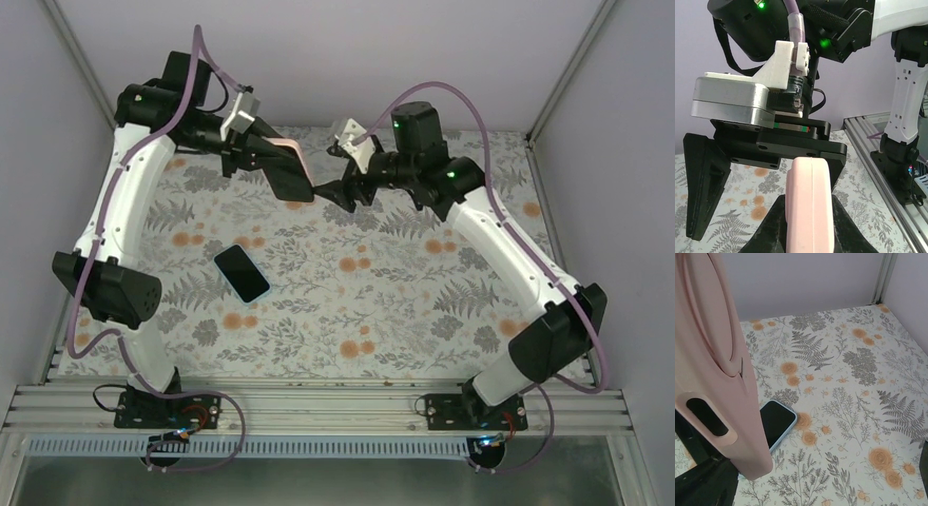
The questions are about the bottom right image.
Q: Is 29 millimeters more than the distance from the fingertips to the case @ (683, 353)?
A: No
